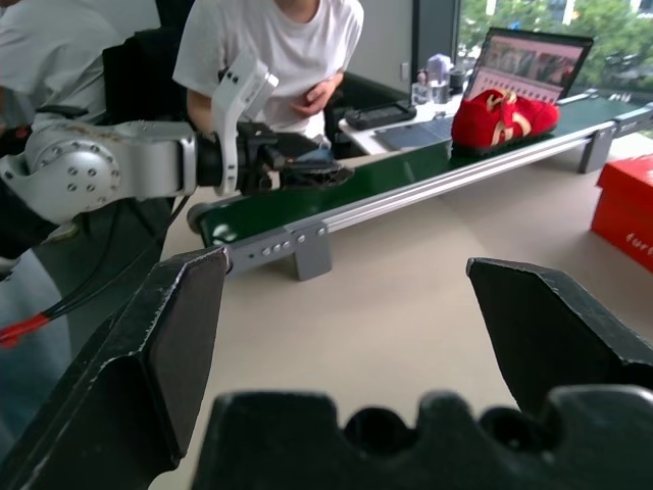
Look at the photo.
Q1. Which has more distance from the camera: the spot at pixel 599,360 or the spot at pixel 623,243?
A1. spot at pixel 623,243

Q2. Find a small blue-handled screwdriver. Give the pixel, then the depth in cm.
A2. not in this picture

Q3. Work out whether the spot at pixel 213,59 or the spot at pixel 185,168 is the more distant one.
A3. spot at pixel 213,59

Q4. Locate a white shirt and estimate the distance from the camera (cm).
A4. 270,52, 87.3 cm

